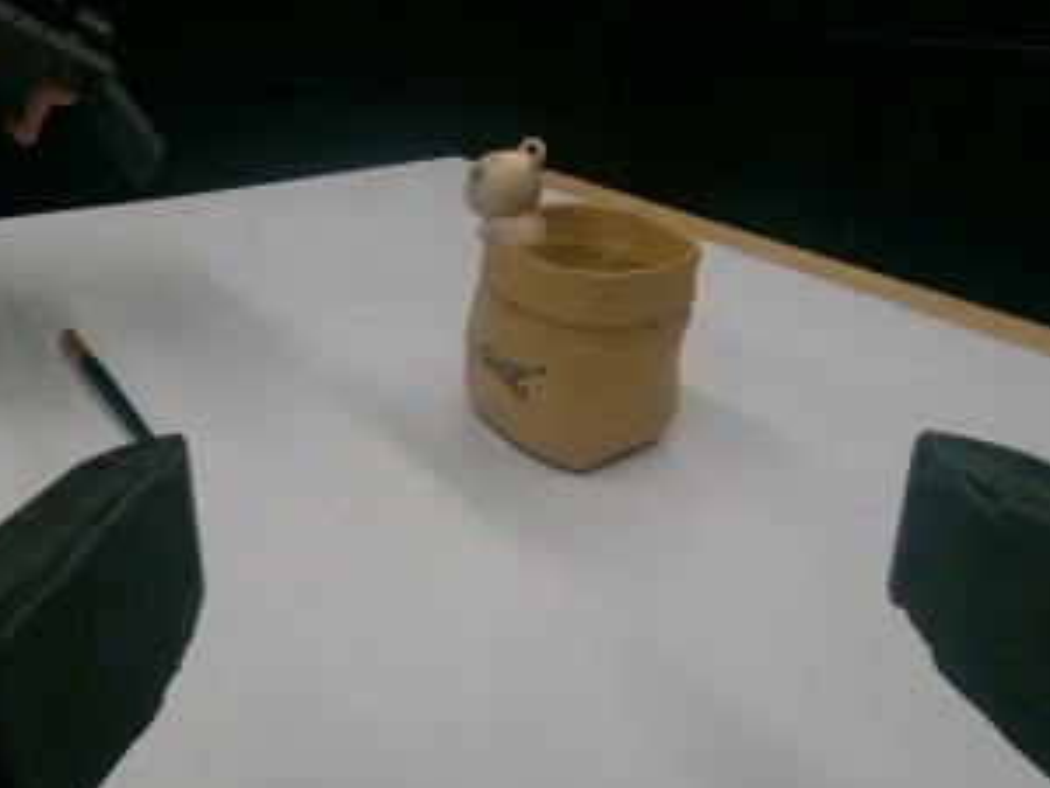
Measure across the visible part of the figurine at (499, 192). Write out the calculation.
True size ≈ 2.5 cm
Edge pixels: (467, 192), (540, 192)
Size in the image = 540 - 467 = 73 px
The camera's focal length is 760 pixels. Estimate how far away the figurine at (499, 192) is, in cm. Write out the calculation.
Depth = focal length · true size / size in the image = 760 · 2.5 / 73 = 26.0 cm
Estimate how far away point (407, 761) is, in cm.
17.6
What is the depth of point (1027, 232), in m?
1.774
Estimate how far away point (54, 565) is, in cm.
6.1
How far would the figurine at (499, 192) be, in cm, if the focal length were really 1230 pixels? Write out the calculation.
Depth = focal length · true size / size in the image = 1230 · 2.5 / 73 = 42.1 cm
